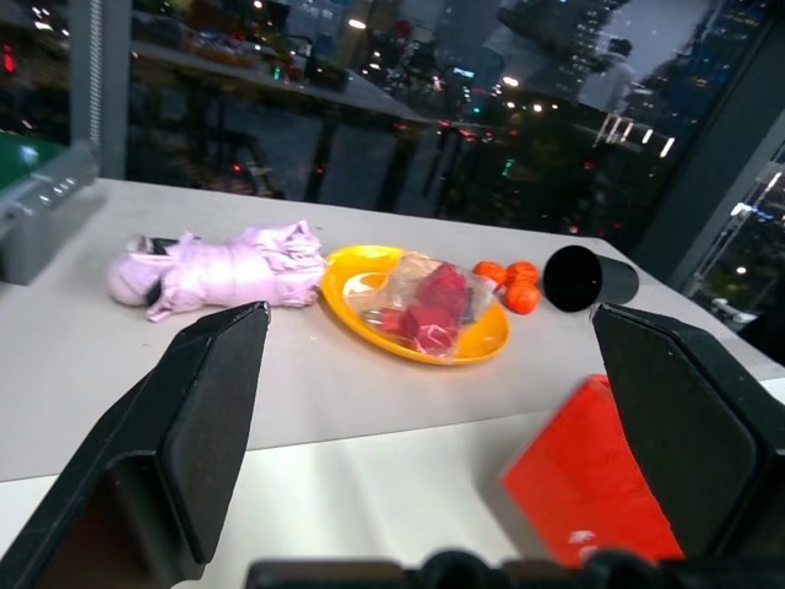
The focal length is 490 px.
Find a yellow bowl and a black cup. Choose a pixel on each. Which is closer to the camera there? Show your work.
Yellow bowl: at (358, 266), depth: about 50.3 cm
Black cup: at (582, 279), depth: about 60.6 cm
Comparison: 50.3 < 60.6
Closer to the camera: yellow bowl
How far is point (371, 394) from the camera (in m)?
0.37
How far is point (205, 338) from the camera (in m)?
0.08
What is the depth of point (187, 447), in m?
0.06
